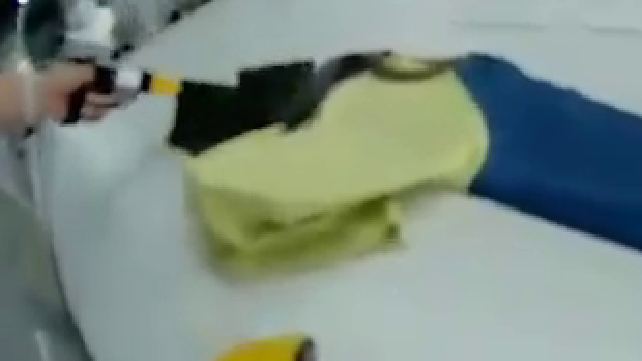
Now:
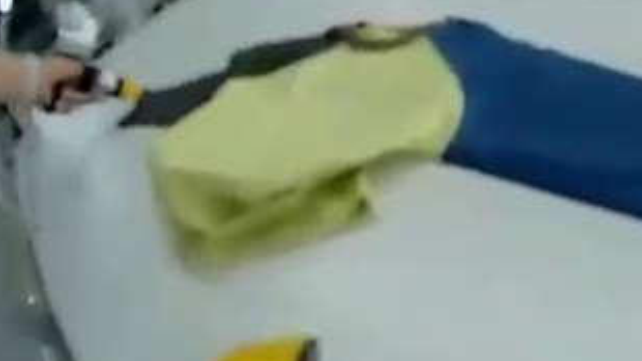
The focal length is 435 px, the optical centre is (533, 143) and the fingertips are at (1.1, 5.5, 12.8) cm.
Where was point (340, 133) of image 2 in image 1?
[371, 163]
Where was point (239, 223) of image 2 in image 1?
[270, 239]
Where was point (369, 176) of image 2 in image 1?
[399, 204]
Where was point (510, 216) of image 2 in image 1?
[532, 248]
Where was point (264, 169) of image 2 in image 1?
[298, 192]
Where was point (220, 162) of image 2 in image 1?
[256, 183]
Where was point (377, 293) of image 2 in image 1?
[404, 313]
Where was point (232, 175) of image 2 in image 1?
[268, 196]
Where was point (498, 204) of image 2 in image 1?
[520, 236]
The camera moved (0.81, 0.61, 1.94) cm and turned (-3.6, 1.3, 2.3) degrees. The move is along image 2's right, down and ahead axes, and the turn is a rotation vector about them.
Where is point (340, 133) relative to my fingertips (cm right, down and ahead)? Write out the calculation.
Same point in image 1: (371, 163)
Lens distortion: too large to triangulate
Depth ≈ 30.2 cm
Right of the camera ≈ -14.4 cm
Down from the camera ≈ -0.7 cm
From the fingertips = (right, down, depth) - fingertips = (-14.4, -0.7, 30.2) - (1.1, 5.5, 12.8) = (-15.5, -6.2, 17.4) cm
Would the fingertips close on that exact spot? no
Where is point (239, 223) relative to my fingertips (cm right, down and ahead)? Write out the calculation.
Same point in image 1: (270, 239)
Lens distortion: too large to triangulate
Depth ≈ 22.7 cm
Right of the camera ≈ -18.7 cm
Down from the camera ≈ 5.0 cm
From the fingertips = (right, down, depth) - fingertips = (-18.7, 5.0, 22.7) - (1.1, 5.5, 12.8) = (-19.8, -0.5, 9.9) cm
Would the fingertips close on that exact spot? no
